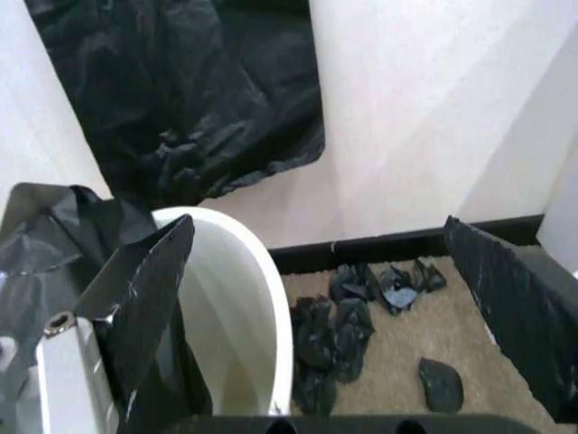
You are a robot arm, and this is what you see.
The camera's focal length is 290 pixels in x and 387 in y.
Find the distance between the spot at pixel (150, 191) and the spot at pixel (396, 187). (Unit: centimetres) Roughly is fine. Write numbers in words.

Thirty-seven centimetres

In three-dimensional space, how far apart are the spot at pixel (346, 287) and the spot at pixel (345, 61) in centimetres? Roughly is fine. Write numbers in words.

Twenty-nine centimetres

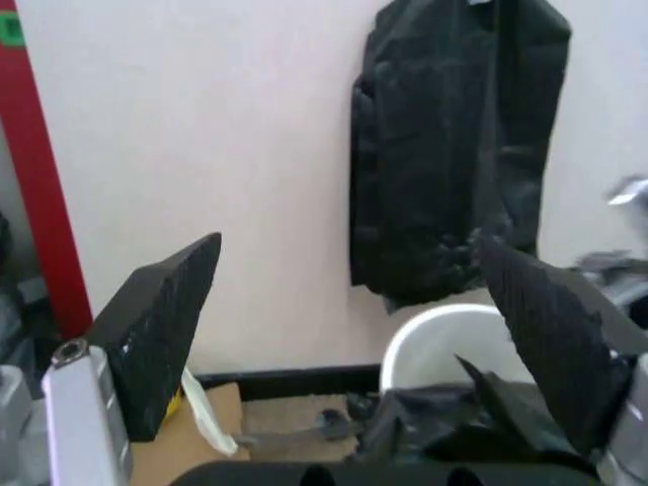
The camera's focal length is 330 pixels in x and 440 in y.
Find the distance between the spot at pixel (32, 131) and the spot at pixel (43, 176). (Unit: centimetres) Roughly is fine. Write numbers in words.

Six centimetres

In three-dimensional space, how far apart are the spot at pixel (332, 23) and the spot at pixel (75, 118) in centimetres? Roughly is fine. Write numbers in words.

Thirty-nine centimetres

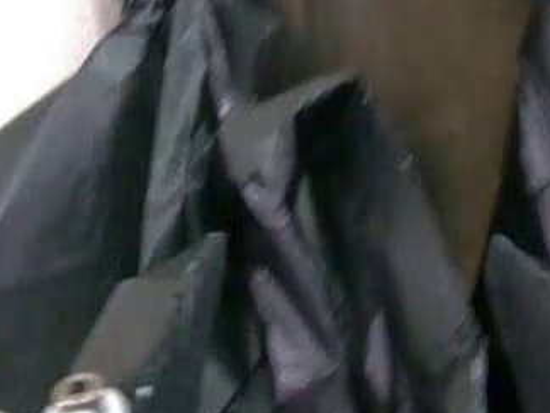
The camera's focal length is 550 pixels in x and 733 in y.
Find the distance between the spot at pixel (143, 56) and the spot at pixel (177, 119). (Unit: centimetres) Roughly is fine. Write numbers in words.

Nine centimetres

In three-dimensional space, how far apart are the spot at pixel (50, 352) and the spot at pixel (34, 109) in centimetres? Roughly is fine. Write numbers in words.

Seven centimetres

